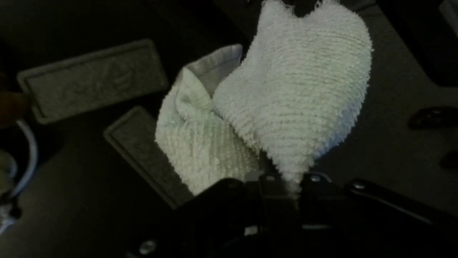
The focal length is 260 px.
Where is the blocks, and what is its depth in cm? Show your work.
Pixel: (94, 82)
Edge pixels: (33, 98), (160, 61)
Apparent span = √((160 - 33)² + (98 - 61)²) = 132 px
Real span ≈ 12.9 cm
Depth = focal length × real span / apparent span = 260 × 12.9 / 132 = 25.4 cm
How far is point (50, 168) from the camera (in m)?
0.279
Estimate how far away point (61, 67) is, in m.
0.258
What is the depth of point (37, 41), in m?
0.251
